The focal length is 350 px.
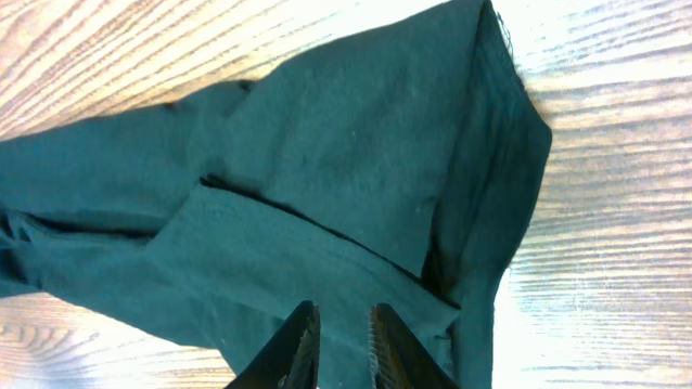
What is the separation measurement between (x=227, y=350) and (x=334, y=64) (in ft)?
0.778

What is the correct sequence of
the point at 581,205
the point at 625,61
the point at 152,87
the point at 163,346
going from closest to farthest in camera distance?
the point at 625,61, the point at 581,205, the point at 152,87, the point at 163,346

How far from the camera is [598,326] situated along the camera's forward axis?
0.187 m

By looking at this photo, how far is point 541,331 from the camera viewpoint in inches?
7.81

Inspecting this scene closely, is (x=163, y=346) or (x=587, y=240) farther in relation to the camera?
(x=163, y=346)

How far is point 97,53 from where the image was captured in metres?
0.242

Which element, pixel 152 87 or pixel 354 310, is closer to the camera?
pixel 354 310

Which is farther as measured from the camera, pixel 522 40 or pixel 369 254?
pixel 369 254

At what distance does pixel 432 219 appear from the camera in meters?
0.183

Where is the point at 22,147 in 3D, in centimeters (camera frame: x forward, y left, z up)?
(29.5, 27.7, 4.0)

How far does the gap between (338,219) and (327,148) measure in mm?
38

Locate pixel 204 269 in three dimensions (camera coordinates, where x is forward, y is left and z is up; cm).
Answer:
(22.7, 9.2, -4.9)

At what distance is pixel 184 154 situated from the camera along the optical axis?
23.3 centimetres

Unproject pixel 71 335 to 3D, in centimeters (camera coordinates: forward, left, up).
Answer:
(38.6, 30.6, -15.7)

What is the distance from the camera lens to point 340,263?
0.198 meters

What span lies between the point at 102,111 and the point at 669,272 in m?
0.362

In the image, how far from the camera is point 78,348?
0.390 m

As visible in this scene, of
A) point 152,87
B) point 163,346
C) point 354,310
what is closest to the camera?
point 354,310

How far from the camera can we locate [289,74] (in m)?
0.181

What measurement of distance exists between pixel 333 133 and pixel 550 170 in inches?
4.22

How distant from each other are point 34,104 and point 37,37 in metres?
0.056

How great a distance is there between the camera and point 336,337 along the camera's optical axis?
0.677 ft

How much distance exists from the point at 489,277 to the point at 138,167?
0.245 meters
